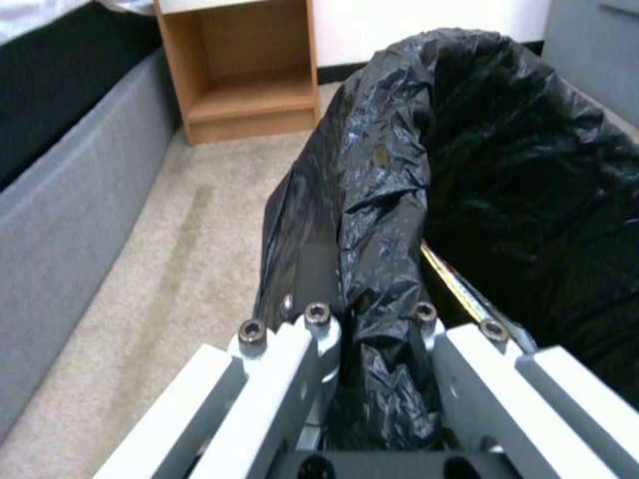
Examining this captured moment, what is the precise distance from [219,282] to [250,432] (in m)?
0.572

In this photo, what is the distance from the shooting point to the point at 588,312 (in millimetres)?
214

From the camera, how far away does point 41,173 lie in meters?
0.528

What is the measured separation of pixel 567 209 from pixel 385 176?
15.6 cm

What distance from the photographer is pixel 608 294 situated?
0.672ft

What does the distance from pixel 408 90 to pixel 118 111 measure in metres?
0.782

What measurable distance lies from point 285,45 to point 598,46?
0.939 metres

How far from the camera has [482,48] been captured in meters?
0.148

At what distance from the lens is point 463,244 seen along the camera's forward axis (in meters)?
0.226

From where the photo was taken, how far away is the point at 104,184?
2.135 feet

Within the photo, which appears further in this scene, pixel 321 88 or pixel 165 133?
pixel 321 88

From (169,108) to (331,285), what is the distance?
3.521ft

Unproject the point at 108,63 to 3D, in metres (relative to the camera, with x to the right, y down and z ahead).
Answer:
(-0.488, -0.307, 0.753)

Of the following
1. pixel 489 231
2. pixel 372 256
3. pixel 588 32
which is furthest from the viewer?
pixel 588 32

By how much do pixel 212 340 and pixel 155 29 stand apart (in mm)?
827

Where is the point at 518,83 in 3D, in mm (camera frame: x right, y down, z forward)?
(98, -57, 159)

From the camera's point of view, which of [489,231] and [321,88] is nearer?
[489,231]

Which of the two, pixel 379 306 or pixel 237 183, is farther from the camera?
pixel 237 183

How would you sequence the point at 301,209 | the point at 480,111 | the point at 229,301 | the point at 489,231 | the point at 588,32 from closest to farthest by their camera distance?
the point at 301,209 → the point at 480,111 → the point at 489,231 → the point at 229,301 → the point at 588,32

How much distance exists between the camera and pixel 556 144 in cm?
17.8

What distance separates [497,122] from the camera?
0.172 m

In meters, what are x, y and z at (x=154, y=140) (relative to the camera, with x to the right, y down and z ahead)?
(-0.447, -0.203, 0.892)

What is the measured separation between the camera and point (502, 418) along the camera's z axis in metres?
0.064
